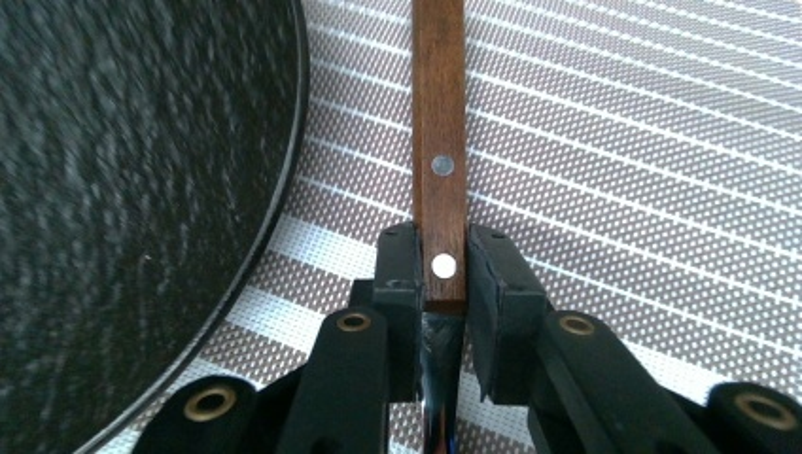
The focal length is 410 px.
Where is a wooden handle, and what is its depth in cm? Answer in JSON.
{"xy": [437, 216], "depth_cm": 9.0}
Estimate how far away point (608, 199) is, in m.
0.121
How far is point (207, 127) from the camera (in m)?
0.119
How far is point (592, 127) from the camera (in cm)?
12.7
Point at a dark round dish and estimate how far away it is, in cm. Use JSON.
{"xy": [154, 87], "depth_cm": 12.6}
